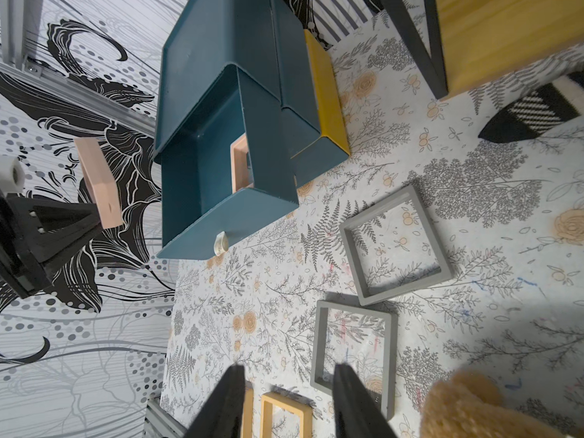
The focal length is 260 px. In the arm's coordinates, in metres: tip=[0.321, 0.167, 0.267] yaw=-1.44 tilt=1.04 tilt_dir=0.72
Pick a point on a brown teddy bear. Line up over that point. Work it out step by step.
Brown teddy bear: at (470, 431)
Going straight down, the gripper lands at: (457, 346)
Gap right in the image ≈ 0.024 m
Gap up in the image ≈ -0.040 m
Image right, in the arm's axes = (cos(yaw), sin(yaw)) = (cos(-1.44), sin(-1.44)) = (0.130, -0.991)
Image up, in the arm's axes = (-sin(yaw), cos(yaw)) = (0.991, 0.130)
Move = gap right × image right + gap up × image up = 0.024 × (0.130, -0.991) + (-0.040) × (0.991, 0.130) = (-0.037, -0.029) m
New position = tip + move = (0.321, 0.167) + (-0.037, -0.029) = (0.284, 0.138) m
Length of the move = √((-0.037)² + (-0.029)²) = 0.047 m
Already lined up (within 0.02 m)? 0.047 ≥ 0.02, so no
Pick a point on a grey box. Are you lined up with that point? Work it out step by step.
Grey box: at (406, 195)
Going straight down, the gripper lands at: (457, 346)
Gap right in the image ≈ -0.020 m
Gap up in the image ≈ 0.160 m
Image right, in the arm's axes = (cos(yaw), sin(yaw)) = (cos(-1.44), sin(-1.44)) = (0.130, -0.991)
Image up, in the arm's axes = (-sin(yaw), cos(yaw)) = (0.991, 0.130)
Move = gap right × image right + gap up × image up = -0.020 × (0.130, -0.991) + 0.160 × (0.991, 0.130) = (0.156, 0.041) m
New position = tip + move = (0.321, 0.167) + (0.156, 0.041) = (0.477, 0.208) m
Length of the move = √(0.156² + 0.041²) = 0.161 m
Lined up (within 0.02 m)? 0.161 ≥ 0.02, so no
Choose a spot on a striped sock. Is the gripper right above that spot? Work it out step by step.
Striped sock: at (568, 98)
Going straight down, the gripper lands at: (457, 346)
Gap right in the image ≈ 0.125 m
Gap up in the image ≈ 0.191 m
Image right, in the arm's axes = (cos(yaw), sin(yaw)) = (cos(-1.44), sin(-1.44)) = (0.130, -0.991)
Image up, in the arm's axes = (-sin(yaw), cos(yaw)) = (0.991, 0.130)
Move = gap right × image right + gap up × image up = 0.125 × (0.130, -0.991) + 0.191 × (0.991, 0.130) = (0.206, -0.099) m
New position = tip + move = (0.321, 0.167) + (0.206, -0.099) = (0.527, 0.068) m
Length of the move = √(0.206² + (-0.099)²) = 0.229 m
Lined up (within 0.02 m)? 0.229 ≥ 0.02, so no
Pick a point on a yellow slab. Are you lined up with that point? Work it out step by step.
Yellow slab: at (496, 34)
Going straight down, the gripper lands at: (457, 346)
Gap right in the image ≈ 0.097 m
Gap up in the image ≈ 0.302 m
Image right, in the arm's axes = (cos(yaw), sin(yaw)) = (cos(-1.44), sin(-1.44)) = (0.130, -0.991)
Image up, in the arm's axes = (-sin(yaw), cos(yaw)) = (0.991, 0.130)
Move = gap right × image right + gap up × image up = 0.097 × (0.130, -0.991) + 0.302 × (0.991, 0.130) = (0.312, -0.057) m
New position = tip + move = (0.321, 0.167) + (0.312, -0.057) = (0.633, 0.110) m
Length of the move = √(0.312² + (-0.057)²) = 0.317 m
Lined up (within 0.02 m)? 0.317 ≥ 0.02, so no
